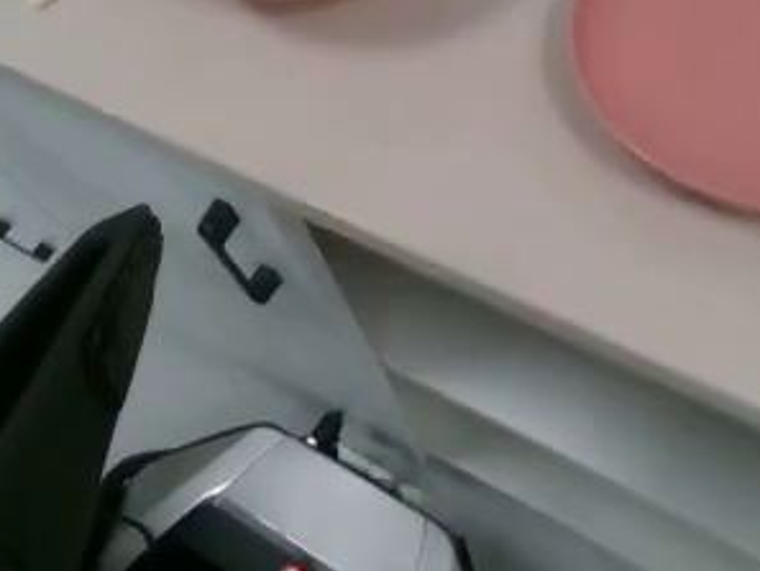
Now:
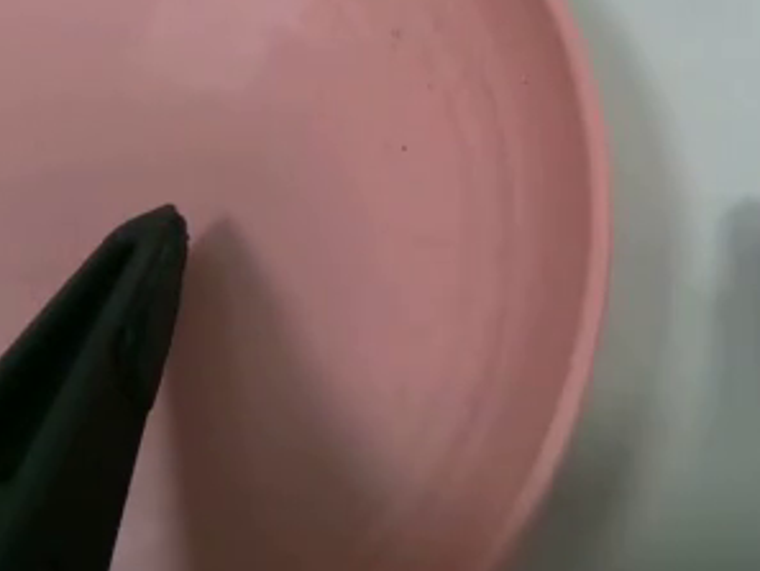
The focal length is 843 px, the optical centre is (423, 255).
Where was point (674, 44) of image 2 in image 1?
out of view
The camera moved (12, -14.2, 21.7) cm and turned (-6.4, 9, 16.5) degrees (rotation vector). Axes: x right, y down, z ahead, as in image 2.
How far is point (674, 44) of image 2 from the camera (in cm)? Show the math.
Match in image 1: out of view, so can't triangulate
Depth by eye ≈ 12.4 cm
